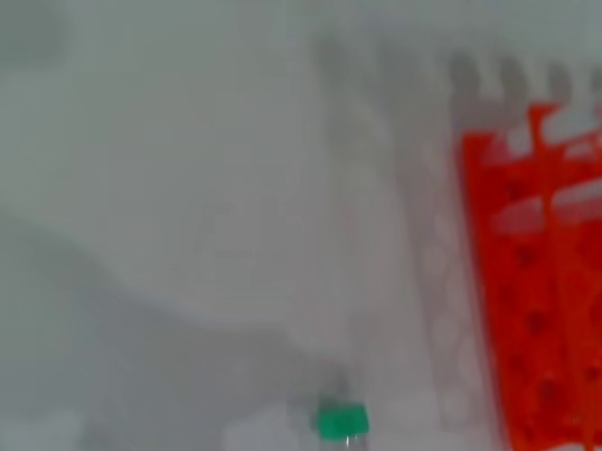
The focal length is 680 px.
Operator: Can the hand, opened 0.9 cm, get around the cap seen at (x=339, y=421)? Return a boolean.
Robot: False
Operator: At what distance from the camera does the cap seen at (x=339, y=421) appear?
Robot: Roughly 277 mm from the viewpoint.
